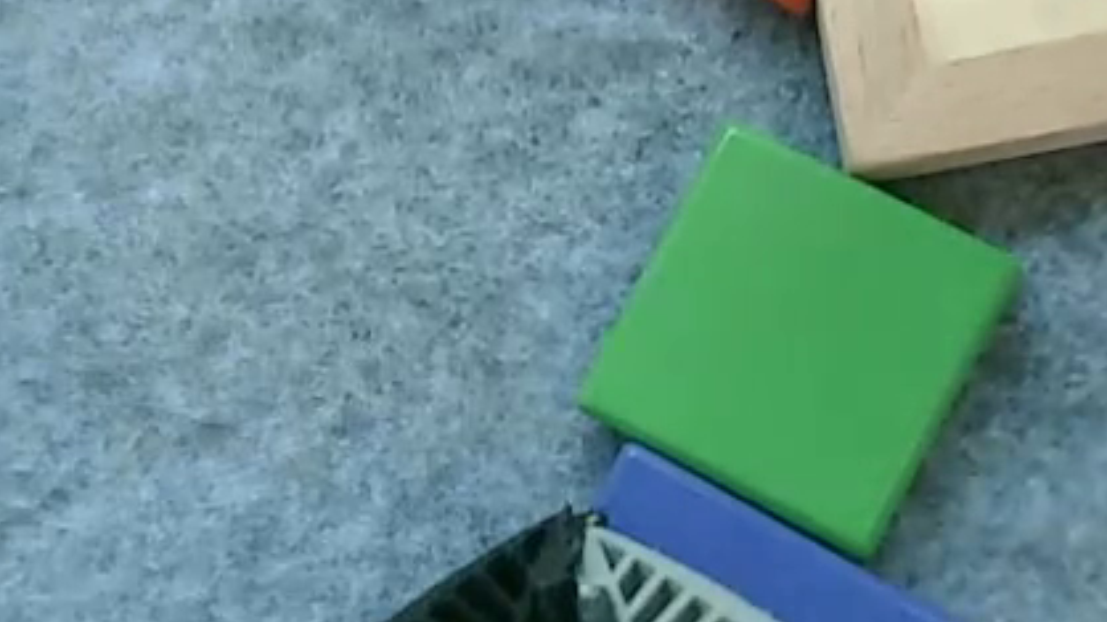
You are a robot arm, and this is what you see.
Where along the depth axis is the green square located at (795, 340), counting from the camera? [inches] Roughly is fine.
~5 in.

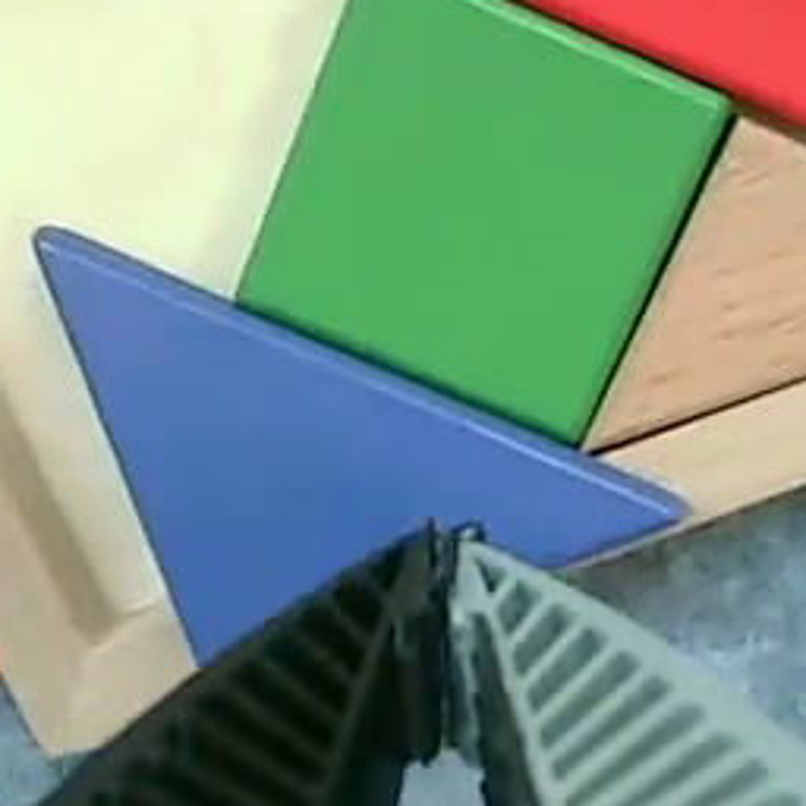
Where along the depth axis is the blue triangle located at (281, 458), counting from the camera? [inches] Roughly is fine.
~5 in.

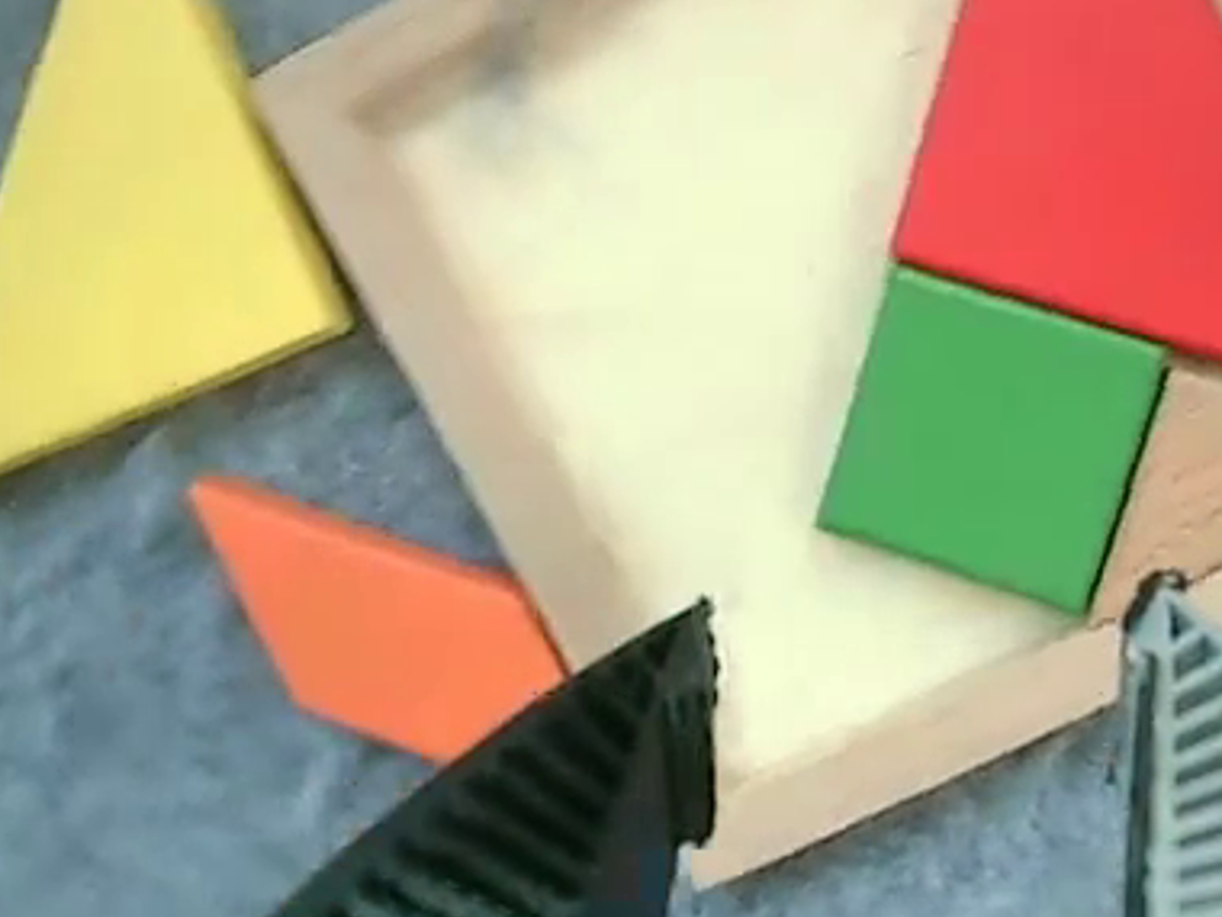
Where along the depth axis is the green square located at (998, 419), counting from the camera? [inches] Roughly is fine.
~7 in.

